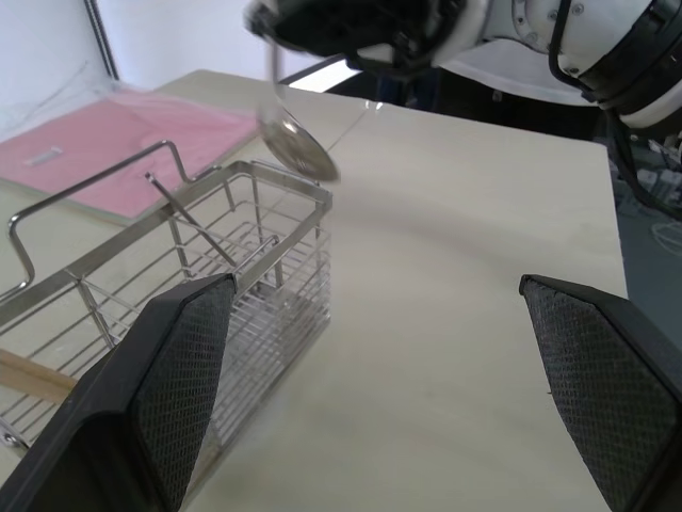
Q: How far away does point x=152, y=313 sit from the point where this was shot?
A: ~7.2 cm.
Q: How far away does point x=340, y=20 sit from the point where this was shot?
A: ~18.8 cm.
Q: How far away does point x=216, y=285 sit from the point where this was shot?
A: ~9.2 cm.
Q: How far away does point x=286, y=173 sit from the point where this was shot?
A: ~28.5 cm.
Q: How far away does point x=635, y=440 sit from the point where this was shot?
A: ~6.3 cm.
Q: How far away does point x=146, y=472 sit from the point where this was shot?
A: ~6.0 cm.
